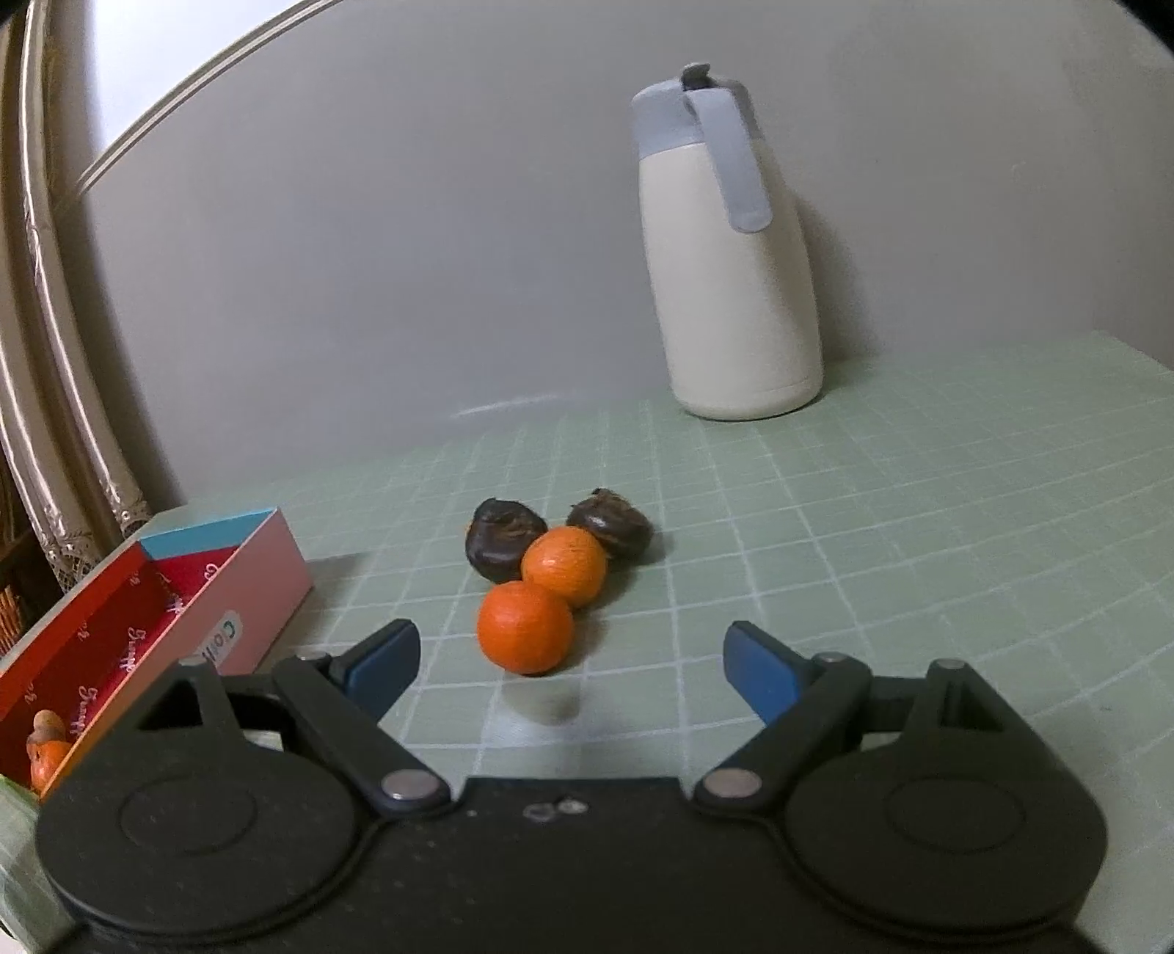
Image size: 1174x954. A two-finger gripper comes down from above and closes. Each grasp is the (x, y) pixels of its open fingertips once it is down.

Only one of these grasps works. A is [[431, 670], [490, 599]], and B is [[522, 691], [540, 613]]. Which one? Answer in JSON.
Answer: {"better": "B", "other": "misses"}

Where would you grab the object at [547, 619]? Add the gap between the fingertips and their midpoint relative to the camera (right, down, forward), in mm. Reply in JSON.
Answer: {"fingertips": [[488, 713], [567, 595]], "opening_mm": 72, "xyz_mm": [-16, 61, 218]}

